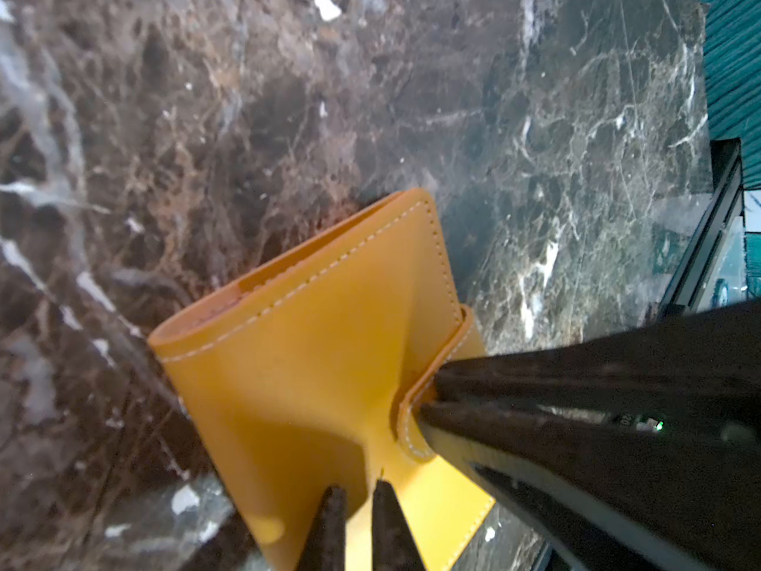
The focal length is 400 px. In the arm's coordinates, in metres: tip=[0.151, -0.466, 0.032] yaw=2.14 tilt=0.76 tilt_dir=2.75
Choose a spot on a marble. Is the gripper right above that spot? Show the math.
Marble: at (94, 118)
Spot straight below the gripper: (312, 474)
Error right in the image ≈ -0.046 m
Error up in the image ≈ 0.080 m
Image right, in the arm's axes = (cos(yaw), sin(yaw)) = (cos(2.14), sin(2.14)) = (-0.539, 0.842)
Image up, in the arm's axes = (-sin(yaw), cos(yaw)) = (-0.842, -0.539)
Move = error right · image right + error up · image up = -0.046 · (-0.539, 0.842) + 0.080 · (-0.842, -0.539) = (-0.043, -0.082) m
Goal = tip + move = (0.151, -0.466) + (-0.043, -0.082) = (0.108, -0.548) m
Distance to move = √((-0.043)² + (-0.082)²) = 0.093 m
Lined up (within 0.02 m)? 0.093 ≥ 0.02, so no
